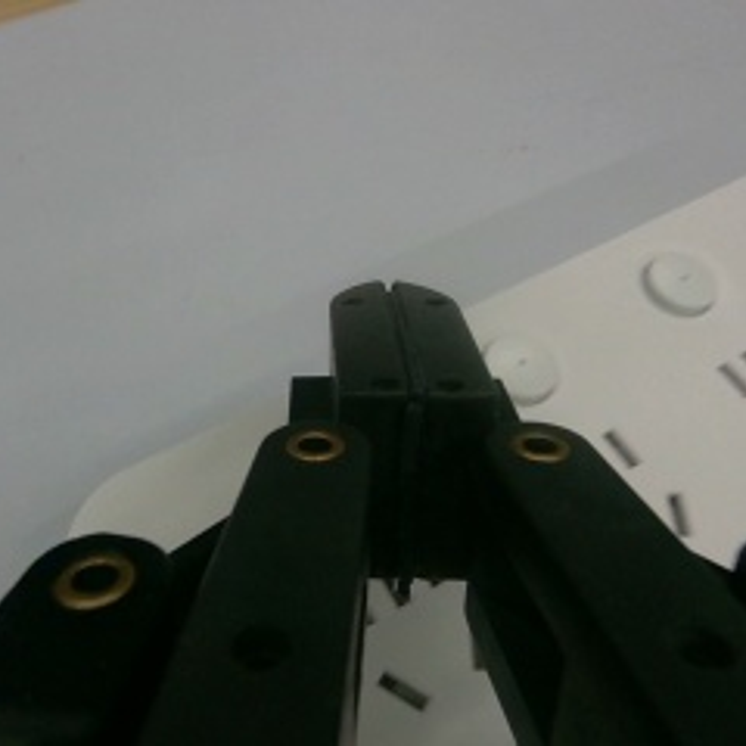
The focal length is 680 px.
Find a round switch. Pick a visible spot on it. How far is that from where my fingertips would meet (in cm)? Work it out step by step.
Where the fingertips would meet: at (372, 344), depth ≈ 10.8 cm
Round switch: at (523, 368), depth ≈ 13.0 cm
Ahead = object depth - fingertip depth = 13.0 - 10.8 = 2.2 cm
Right of the fingertips ≈ 3.0 cm
Down from the fingertips ≈ 0.4 cm
Total distance = sqrt(ahead^2 + right^2 + down^2) = sqrt(2.2^2 + 3.0^2 + 0.4^2) = 3.7 cm
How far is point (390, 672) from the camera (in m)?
0.103
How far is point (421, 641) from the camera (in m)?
0.105
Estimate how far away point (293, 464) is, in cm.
7.3
